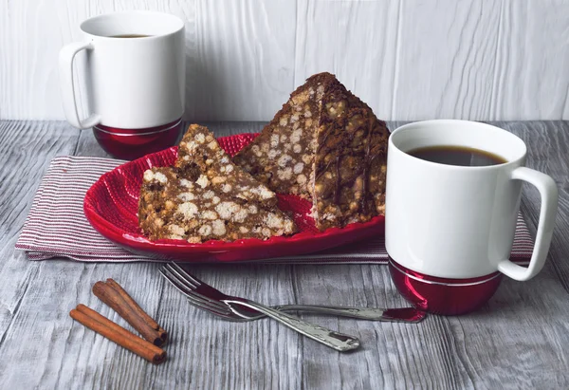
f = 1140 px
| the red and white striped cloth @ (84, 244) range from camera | 79.0 cm. |
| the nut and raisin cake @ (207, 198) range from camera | 77.5 cm. |
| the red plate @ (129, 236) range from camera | 74.7 cm. |
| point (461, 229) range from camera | 68.6 cm. |
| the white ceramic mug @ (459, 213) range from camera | 68.2 cm. |
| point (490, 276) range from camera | 70.8 cm. |
